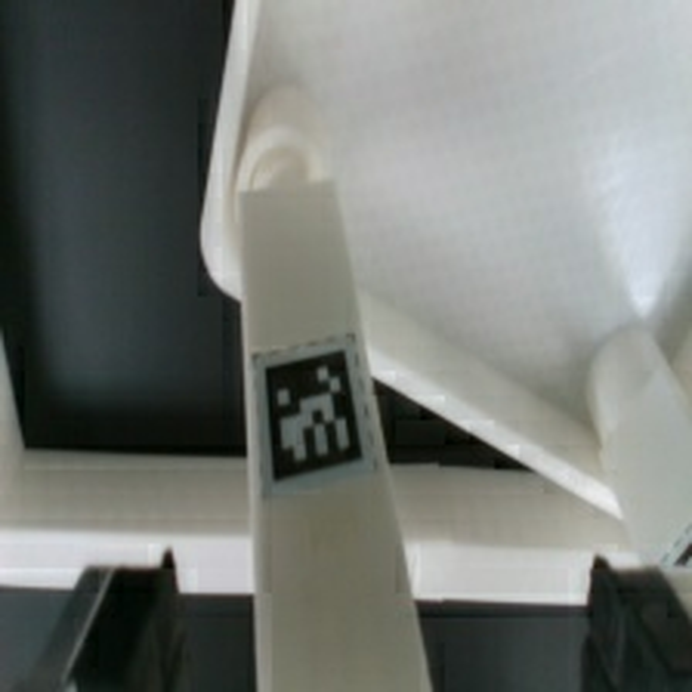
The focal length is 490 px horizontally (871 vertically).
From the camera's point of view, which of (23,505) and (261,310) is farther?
(23,505)

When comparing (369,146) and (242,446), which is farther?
(242,446)

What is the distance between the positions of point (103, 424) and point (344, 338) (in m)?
0.16

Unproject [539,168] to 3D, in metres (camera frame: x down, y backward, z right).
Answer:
(-0.039, -0.199, 0.076)

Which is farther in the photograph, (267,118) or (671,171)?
(671,171)

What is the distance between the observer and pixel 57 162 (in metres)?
0.19

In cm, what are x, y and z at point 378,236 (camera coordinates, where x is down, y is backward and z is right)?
(-2.5, -20.6, 1.2)

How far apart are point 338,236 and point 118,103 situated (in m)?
0.10

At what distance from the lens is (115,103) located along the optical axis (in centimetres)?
18.8

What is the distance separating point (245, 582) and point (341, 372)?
0.13 meters

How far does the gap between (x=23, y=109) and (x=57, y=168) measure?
0.02 meters

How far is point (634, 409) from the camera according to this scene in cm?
20.4

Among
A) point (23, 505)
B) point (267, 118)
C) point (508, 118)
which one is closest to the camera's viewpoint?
point (267, 118)

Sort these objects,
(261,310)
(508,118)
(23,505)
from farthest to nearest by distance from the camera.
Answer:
(23,505) > (508,118) > (261,310)

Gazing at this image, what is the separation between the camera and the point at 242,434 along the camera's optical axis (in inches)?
9.32

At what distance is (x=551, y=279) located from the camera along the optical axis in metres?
0.21

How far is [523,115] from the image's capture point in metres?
0.19

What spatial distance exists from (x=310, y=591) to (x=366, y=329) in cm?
11.1

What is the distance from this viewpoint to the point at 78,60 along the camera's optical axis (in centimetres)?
18.2

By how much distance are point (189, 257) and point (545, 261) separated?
15.3cm

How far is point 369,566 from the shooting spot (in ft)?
0.32

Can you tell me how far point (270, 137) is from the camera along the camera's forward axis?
16.3cm

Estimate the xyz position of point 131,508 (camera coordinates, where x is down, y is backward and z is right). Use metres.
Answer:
(0.043, -0.222, -0.100)
